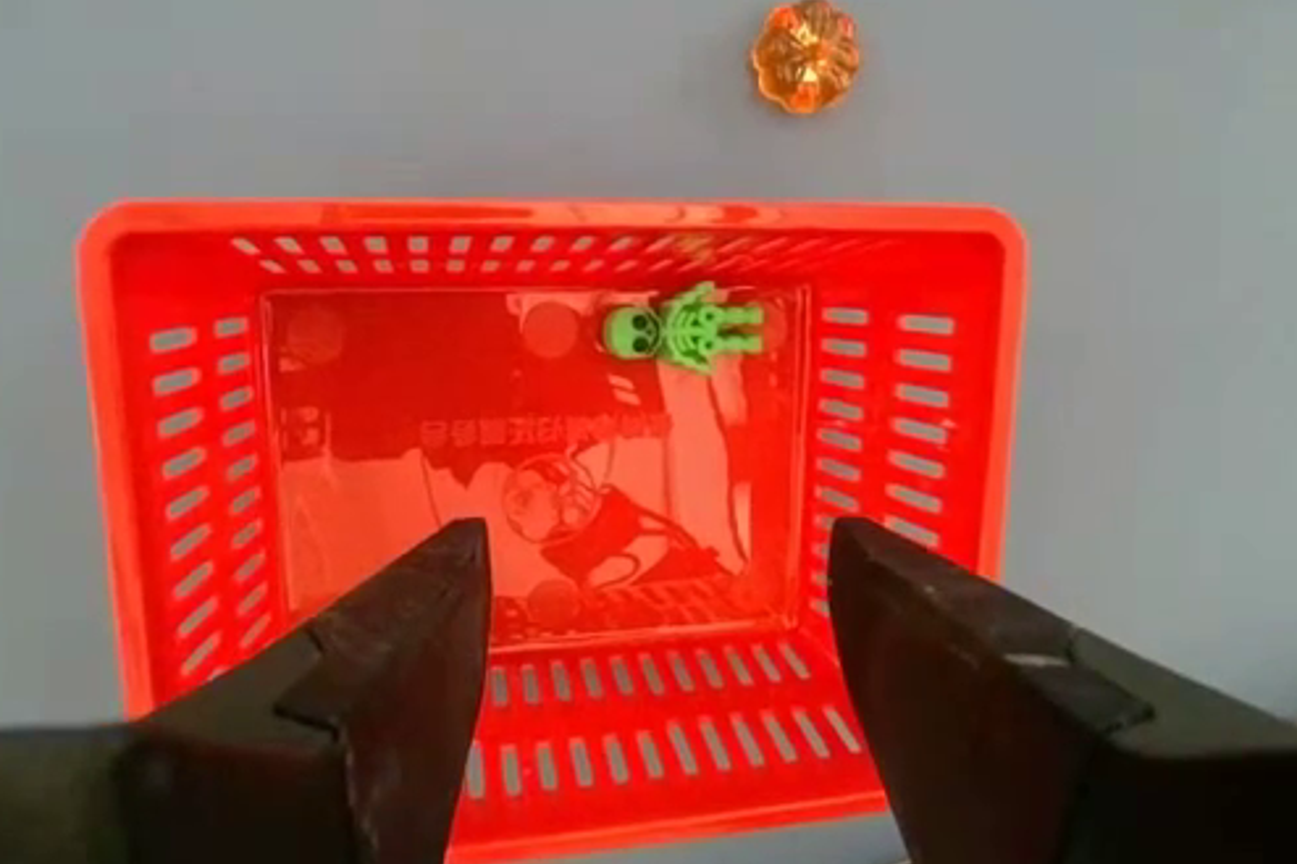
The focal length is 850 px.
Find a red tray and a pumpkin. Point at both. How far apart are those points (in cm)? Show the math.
Red tray: at (174, 445), depth ≈ 14.0 cm
Pumpkin: at (802, 59), depth ≈ 18.7 cm
Offset across the image ≈ 14.3 cm
Depth offset = 18.7 - 14.0 = 4.7 cm
Distance = √(offset across the image² + depth offset²) = √(14.3² + 4.7²) = 15.1 cm
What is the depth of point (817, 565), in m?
0.205
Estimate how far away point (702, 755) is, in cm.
17.1
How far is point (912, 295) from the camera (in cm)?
16.9
